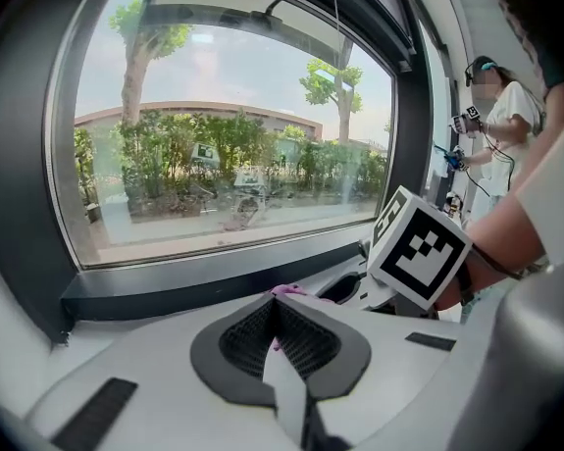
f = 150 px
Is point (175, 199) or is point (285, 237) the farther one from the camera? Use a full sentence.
Comparing point (175, 199) with point (285, 237), the object at greater depth is point (285, 237).
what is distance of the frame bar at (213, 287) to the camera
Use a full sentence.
In camera coordinates, the frame bar at (213, 287) has a depth of 0.190 m.
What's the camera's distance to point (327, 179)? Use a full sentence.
In this image, the depth of point (327, 179) is roughly 0.354 m.
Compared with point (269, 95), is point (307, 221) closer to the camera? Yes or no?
No.
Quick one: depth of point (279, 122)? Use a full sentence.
Looking through the camera, point (279, 122) is about 0.247 m away.
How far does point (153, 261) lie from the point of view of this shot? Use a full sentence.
The camera depth at point (153, 261) is 0.199 m.
